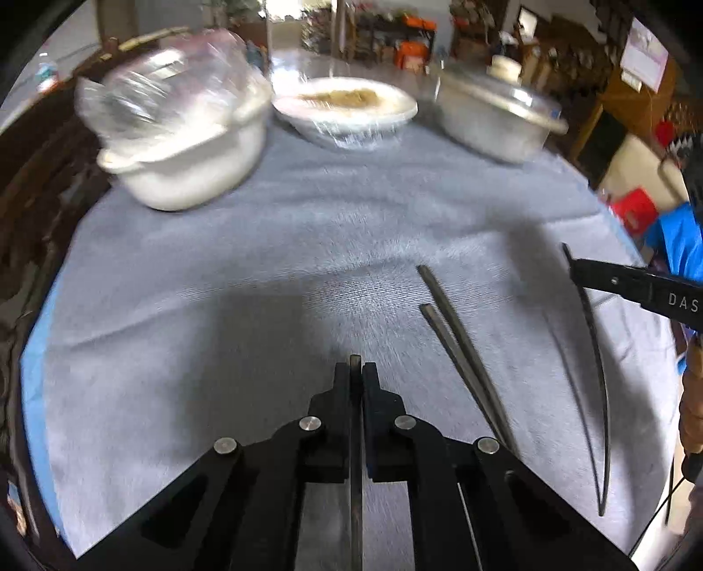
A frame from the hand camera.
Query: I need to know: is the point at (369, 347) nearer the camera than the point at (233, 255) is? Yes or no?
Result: Yes.
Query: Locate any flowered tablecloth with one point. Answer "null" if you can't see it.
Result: null
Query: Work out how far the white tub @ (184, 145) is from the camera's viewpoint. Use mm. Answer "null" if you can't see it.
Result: Approx. 157 mm.
